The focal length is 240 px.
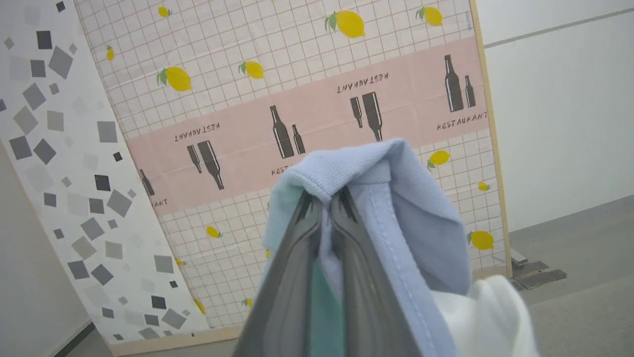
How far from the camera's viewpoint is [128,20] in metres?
0.746

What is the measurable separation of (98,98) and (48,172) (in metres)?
0.377

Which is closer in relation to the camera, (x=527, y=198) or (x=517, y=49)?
(x=517, y=49)

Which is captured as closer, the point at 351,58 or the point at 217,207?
the point at 351,58

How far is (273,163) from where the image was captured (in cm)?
84.4

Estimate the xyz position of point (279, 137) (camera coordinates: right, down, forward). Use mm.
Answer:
(-126, -111, 823)

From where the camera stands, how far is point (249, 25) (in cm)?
74.6

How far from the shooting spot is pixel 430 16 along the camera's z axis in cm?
73.4

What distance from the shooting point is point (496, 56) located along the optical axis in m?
0.916

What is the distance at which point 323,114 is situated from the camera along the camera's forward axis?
31.69 inches

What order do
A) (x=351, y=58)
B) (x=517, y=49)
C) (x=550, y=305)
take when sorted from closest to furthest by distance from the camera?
(x=550, y=305), (x=351, y=58), (x=517, y=49)

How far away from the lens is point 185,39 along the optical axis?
0.758 metres

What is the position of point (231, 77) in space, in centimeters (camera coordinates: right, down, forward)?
(-27.5, -30.0, 78.2)

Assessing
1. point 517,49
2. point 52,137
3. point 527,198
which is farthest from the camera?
point 527,198

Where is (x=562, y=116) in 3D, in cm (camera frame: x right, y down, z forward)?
(102.5, -21.8, 95.6)

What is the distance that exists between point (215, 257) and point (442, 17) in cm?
115.0

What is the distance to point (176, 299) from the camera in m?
0.977

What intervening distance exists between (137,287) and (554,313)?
51.92 inches

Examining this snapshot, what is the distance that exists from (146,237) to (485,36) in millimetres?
1517

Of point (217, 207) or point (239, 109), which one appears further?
point (217, 207)

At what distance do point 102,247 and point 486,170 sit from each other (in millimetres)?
1488

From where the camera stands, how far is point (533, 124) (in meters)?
0.968

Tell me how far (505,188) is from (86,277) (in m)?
1.836
